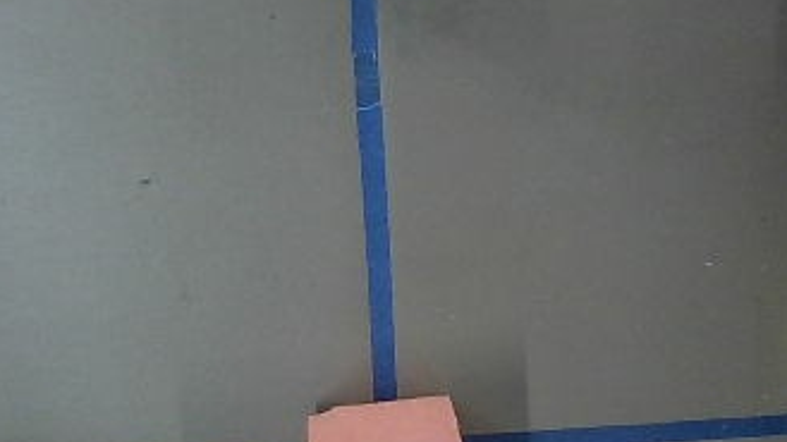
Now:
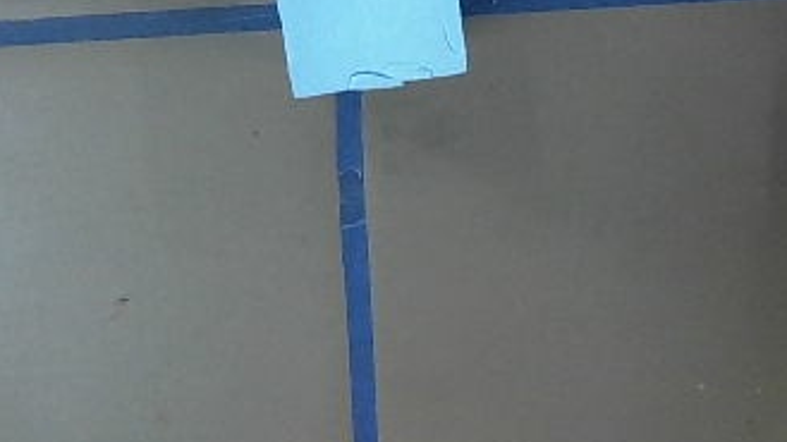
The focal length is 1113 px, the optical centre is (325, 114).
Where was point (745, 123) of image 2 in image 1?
[752, 3]
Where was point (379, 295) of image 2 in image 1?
[393, 176]
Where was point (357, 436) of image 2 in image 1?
[373, 314]
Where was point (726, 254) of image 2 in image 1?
[732, 133]
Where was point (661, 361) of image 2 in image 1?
[669, 240]
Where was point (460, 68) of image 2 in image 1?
out of view
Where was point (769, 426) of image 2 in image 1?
[774, 303]
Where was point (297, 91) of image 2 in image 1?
out of view
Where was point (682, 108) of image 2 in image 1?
out of view
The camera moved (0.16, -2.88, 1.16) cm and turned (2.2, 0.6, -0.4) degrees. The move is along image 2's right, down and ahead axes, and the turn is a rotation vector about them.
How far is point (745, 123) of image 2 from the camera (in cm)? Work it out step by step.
In image 1: (752, 3)
Lens distortion: small
With the camera's turn undone = (752, 3) rotated by (-2.2, -0.6, 0.4) degrees = (738, 49)
Parallax in y = 49 - 123 = -74 px
Pixels from centre = 49 - 114 = -65 px
Depth = (focal length · move down - pixels from centre · move ahead) / parallax = (1113 · (-2.88) - (-65) · 1.16) / (-74) = (-3205.44 - (-75.4)) / (-74) = -3130.04 / (-74) = 42.3 cm
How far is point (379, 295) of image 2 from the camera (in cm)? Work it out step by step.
In image 1: (393, 176)
Lens distortion: small
With the camera's turn undone = (393, 176) rotated by (-2.2, -0.6, 0.4) degrees = (381, 219)
Parallax in y = 219 - 295 = -76 px
Pixels from centre = 219 - 114 = 105 px
Depth = (focal length · move down - pixels from centre · move ahead) / parallax = (1113 · (-2.88) - 105 · 1.16) / (-76) = (-3205.44 - 121.8) / (-76) = -3327.24 / (-76) = 43.8 cm
